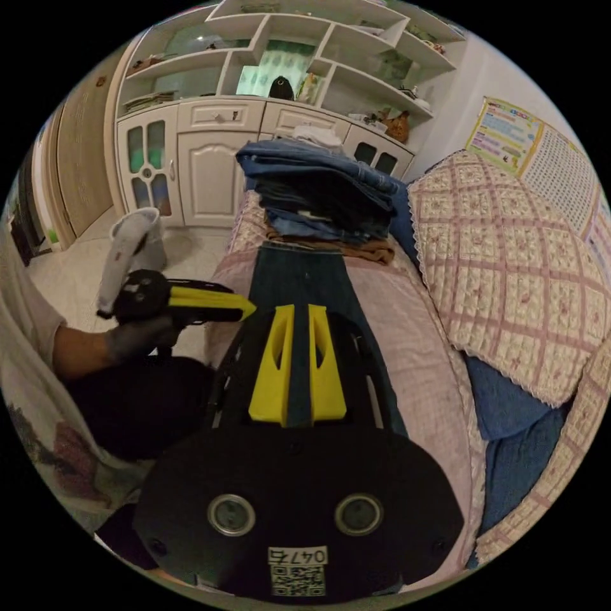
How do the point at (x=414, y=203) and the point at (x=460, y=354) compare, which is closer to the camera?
point at (x=460, y=354)

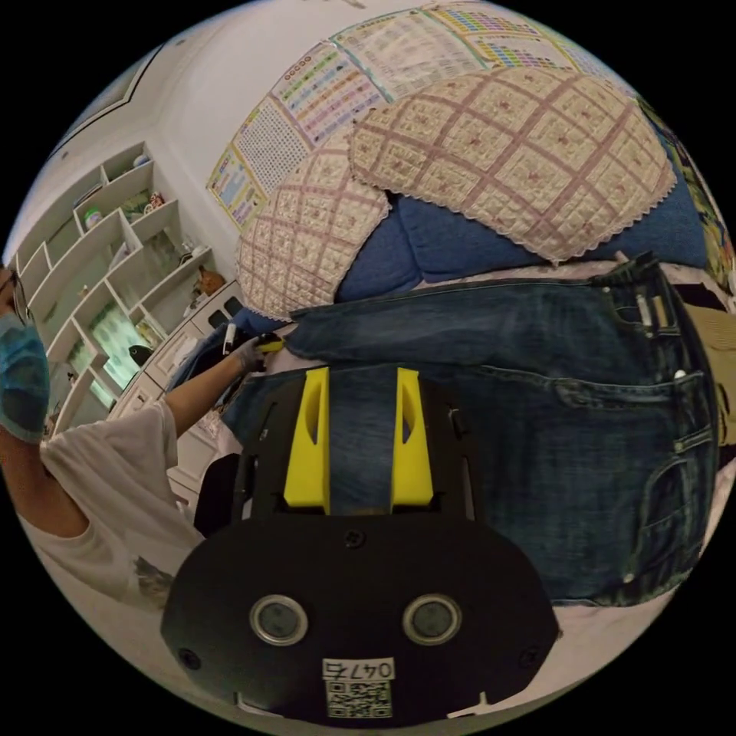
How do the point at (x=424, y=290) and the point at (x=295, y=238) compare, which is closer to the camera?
point at (x=424, y=290)

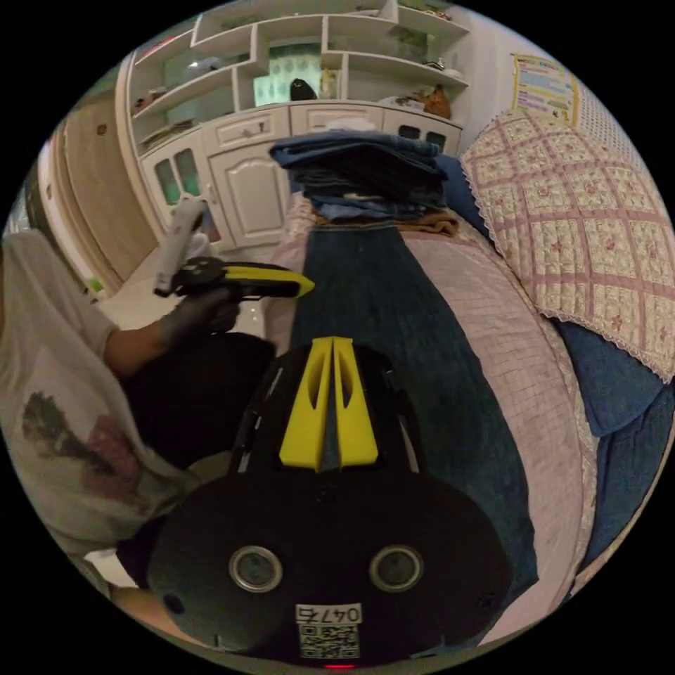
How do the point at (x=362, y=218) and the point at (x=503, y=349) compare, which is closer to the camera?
point at (x=503, y=349)

